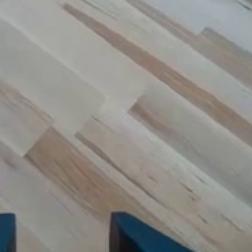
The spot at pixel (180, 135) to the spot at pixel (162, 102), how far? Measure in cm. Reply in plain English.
Going straight from the spot at pixel (180, 135) to the spot at pixel (162, 102) covers 3.3 cm.
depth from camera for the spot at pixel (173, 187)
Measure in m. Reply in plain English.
From the viewpoint of this photo, the spot at pixel (173, 187) is 0.390 m away.
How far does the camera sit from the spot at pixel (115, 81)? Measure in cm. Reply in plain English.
The range from the camera to the spot at pixel (115, 81) is 41.2 cm.
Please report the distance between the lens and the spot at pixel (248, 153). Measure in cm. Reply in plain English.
From the viewpoint of this photo, the spot at pixel (248, 153) is 40.9 cm away.
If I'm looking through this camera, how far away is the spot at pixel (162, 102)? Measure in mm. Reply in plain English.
From where the picture was taken, the spot at pixel (162, 102) is about 412 mm away.
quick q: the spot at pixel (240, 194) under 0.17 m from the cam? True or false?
False
